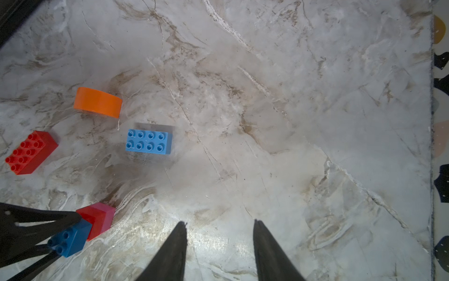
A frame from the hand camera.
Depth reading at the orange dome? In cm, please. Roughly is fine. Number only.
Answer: 24
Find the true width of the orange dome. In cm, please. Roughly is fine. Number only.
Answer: 3
